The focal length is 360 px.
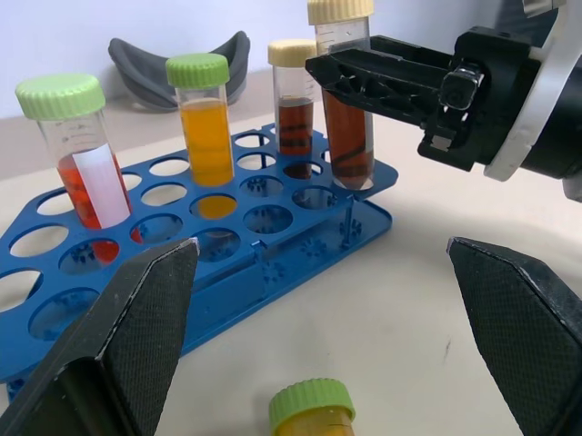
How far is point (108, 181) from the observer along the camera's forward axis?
0.189 meters

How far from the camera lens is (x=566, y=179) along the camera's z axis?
173 millimetres

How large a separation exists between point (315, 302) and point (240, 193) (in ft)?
0.265

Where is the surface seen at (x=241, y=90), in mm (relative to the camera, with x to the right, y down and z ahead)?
(-69, -180, 502)

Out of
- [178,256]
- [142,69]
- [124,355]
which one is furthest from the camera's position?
[142,69]

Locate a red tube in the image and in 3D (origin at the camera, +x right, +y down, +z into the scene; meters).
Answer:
[85,173], at (-0.103, -0.023, 0.180)

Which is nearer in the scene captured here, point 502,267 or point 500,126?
point 502,267

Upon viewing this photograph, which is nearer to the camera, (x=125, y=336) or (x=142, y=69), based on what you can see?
(x=125, y=336)

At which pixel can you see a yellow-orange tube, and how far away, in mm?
(207, 135), 216 mm

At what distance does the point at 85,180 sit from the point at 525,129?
0.205 meters

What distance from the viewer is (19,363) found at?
13.6cm

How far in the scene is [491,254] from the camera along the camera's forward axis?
8.1 cm

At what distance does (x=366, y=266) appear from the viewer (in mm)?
236

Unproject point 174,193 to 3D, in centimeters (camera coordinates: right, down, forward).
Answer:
(-8.0, -1.8, 24.9)

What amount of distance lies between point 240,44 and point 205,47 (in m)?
0.096

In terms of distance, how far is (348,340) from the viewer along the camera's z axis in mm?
191

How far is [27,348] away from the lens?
141 mm

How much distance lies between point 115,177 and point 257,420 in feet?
0.464

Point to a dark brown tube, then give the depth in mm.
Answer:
(292,109), 246 mm

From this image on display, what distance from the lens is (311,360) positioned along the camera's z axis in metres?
0.182
